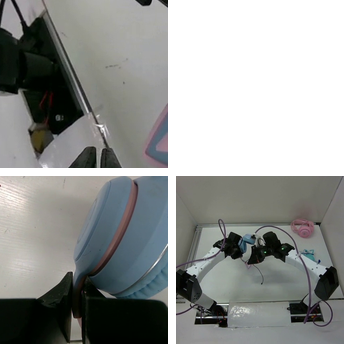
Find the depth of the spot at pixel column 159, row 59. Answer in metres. 0.396 meters
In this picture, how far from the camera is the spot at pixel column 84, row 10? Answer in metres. 0.500 meters
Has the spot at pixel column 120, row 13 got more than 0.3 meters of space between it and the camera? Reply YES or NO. YES
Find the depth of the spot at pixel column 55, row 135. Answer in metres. 0.518 meters
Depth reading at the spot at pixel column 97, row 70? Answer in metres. 0.468 meters
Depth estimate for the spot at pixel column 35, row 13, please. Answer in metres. 0.576 meters
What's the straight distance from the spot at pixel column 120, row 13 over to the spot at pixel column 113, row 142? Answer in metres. 0.181 meters
